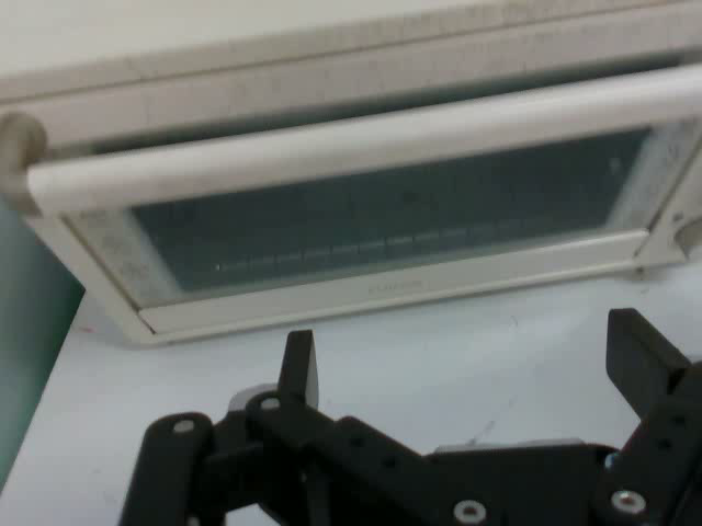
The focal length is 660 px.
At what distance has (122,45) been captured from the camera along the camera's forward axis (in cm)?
29.5

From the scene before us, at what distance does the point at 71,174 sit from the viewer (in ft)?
0.939

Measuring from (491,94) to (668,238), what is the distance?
0.829ft

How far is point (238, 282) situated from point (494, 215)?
0.208 meters

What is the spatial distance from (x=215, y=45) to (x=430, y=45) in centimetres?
9.8

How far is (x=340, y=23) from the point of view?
294 millimetres

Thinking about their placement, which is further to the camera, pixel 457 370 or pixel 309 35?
pixel 457 370

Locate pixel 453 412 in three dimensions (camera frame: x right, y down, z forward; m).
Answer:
(0.079, 0.117, 0.514)

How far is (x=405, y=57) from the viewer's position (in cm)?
31.2

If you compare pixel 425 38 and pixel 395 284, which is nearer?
pixel 425 38

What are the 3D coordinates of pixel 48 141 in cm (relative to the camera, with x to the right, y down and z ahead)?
(-14.6, -5.8, 32.4)

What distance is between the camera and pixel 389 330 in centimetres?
55.9

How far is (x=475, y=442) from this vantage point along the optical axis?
50.0 cm

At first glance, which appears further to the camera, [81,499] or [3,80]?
[81,499]

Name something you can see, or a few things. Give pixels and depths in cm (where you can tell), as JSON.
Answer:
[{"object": "pale bar handle", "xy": [362, 138], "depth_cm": 29.1}, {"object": "dark glass window", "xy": [385, 226]}]

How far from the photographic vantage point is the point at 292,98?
1.057 ft

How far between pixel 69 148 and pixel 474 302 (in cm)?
35.3

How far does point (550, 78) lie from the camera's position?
0.337 metres
